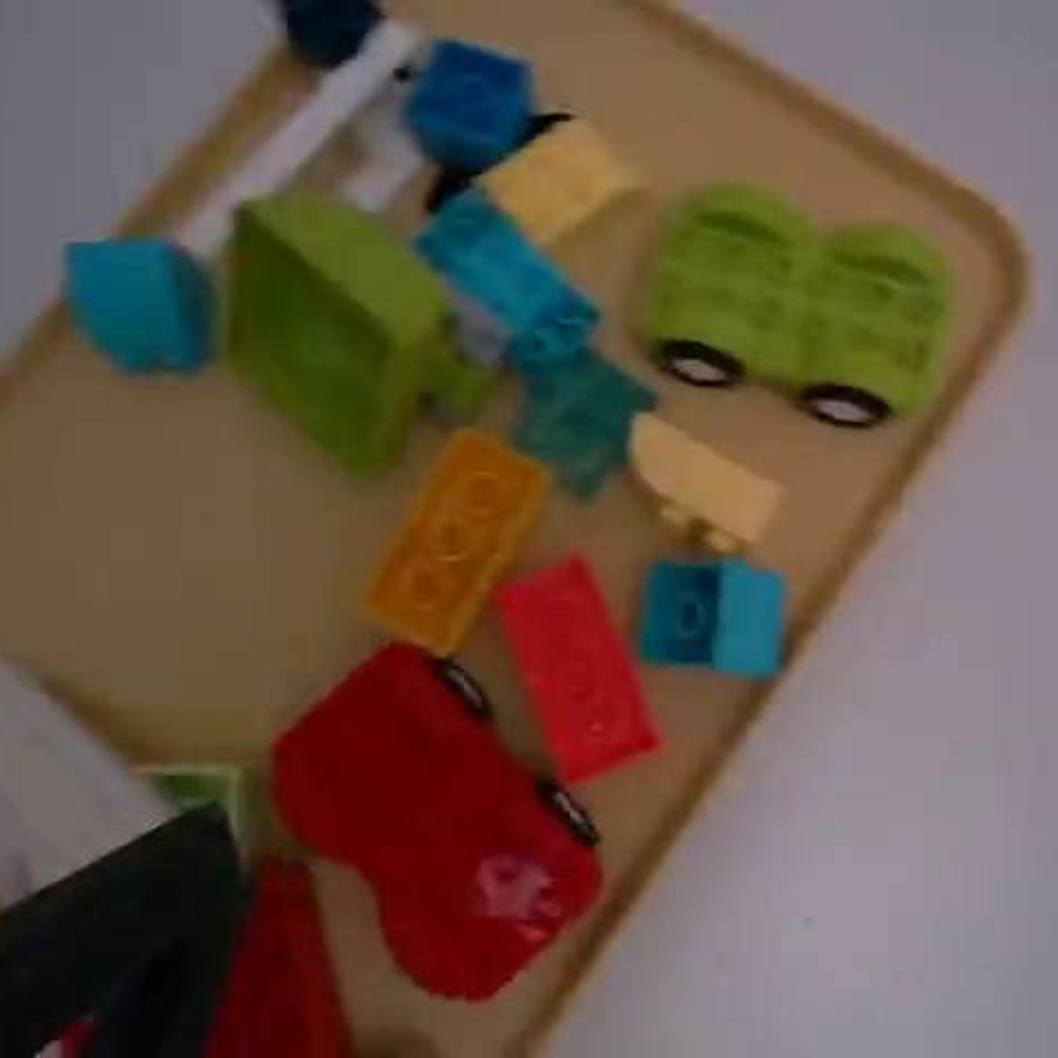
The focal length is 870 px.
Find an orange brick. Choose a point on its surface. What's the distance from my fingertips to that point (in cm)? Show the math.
Where the fingertips would meet: at (663, 849), depth: about 9.5 cm
Orange brick: at (458, 540), depth: about 26.1 cm
Forward = object depth - fingertip depth = 26.1 - 9.5 = 16.6 cm
Right of the fingertips: about -6.1 cm
Down from the fingertips: about -3.3 cm
Distance = sqrt(forward^2 + right^2 + down^2) = sqrt(16.6^2 + (-6.1)^2 + (-3.3)^2) = 18.0 cm
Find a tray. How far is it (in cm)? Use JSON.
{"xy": [65, 531], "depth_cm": 28.0}
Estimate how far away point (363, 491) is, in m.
0.28
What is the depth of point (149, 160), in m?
0.31
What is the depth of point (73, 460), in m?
0.28
